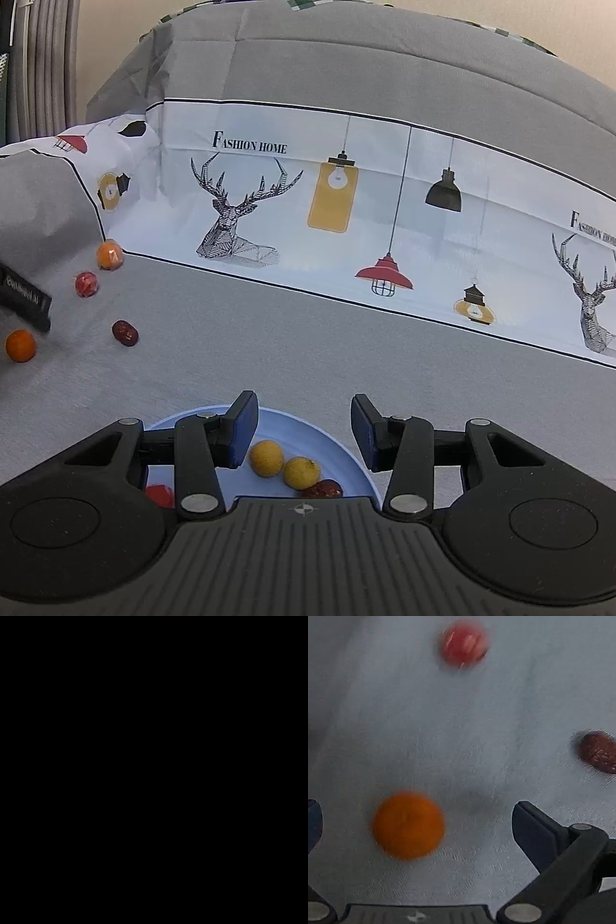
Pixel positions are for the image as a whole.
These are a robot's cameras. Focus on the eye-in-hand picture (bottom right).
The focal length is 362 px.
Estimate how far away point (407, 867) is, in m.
0.195
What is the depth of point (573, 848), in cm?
8.6
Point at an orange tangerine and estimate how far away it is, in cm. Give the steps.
Position in the image: (408, 824)
Edges: (378, 807), (439, 845)
Size in the image = √((439 − 378)² + (845 − 807)²) = 72 px
Real size ≈ 3.9 cm
Distance = focal length × real size ÷ size in the image = 362 × 3.9 ÷ 72 = 19.6 cm
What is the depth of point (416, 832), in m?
0.181
